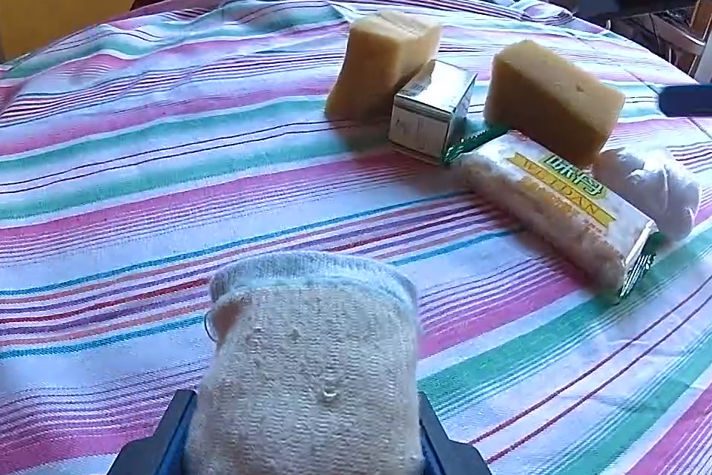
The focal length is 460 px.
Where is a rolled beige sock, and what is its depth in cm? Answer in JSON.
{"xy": [309, 393], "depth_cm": 9.1}
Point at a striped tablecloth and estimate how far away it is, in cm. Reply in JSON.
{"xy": [87, 223], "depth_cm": 17.9}
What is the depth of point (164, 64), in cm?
28.9
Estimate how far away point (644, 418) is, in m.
0.12
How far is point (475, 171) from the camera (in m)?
0.20
